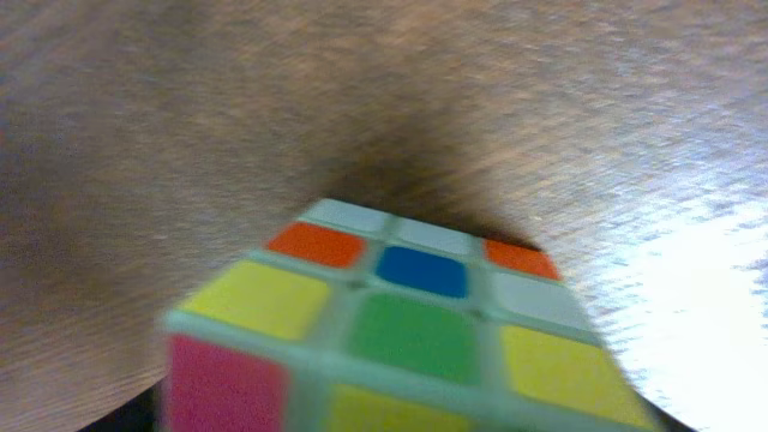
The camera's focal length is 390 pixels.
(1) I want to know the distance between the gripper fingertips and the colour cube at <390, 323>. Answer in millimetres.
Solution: Distance is 48mm.
